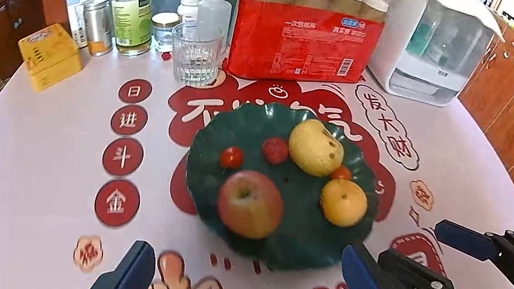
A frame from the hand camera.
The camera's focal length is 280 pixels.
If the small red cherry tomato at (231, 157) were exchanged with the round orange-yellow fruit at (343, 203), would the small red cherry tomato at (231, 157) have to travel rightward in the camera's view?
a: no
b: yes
b: yes
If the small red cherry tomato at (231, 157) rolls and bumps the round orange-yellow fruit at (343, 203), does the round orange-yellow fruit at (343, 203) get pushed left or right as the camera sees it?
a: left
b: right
b: right
